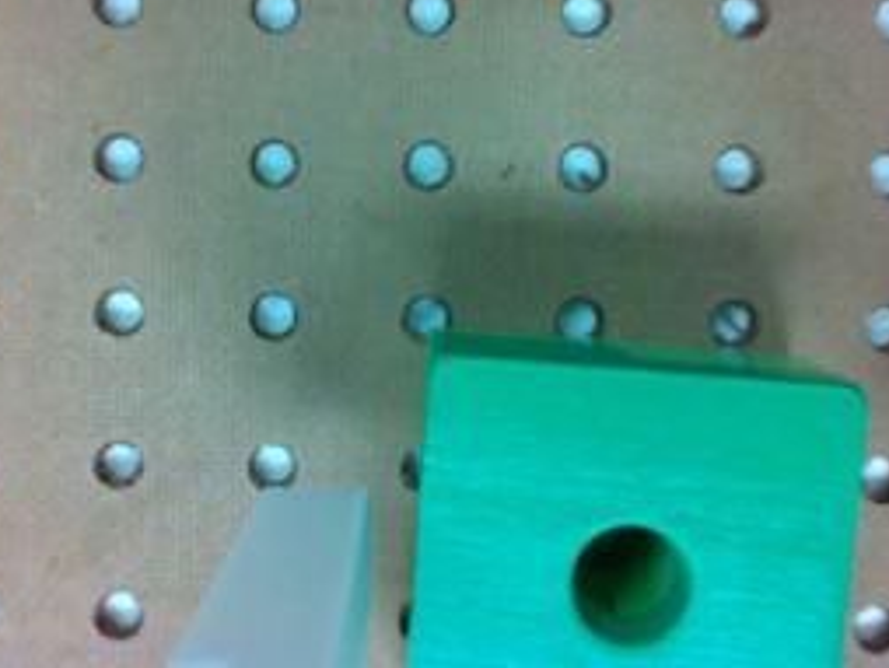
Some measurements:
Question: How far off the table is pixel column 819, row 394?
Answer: 3.2 cm.

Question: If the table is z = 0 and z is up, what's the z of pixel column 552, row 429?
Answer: 3.2 cm.

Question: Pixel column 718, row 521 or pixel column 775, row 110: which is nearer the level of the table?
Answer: Pixel column 775, row 110.

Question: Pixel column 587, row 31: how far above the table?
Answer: 0.0 cm.

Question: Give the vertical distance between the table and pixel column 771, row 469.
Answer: 3.2 cm.

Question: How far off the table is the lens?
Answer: 17.5 cm.

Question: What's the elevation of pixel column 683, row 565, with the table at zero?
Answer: 3.0 cm.

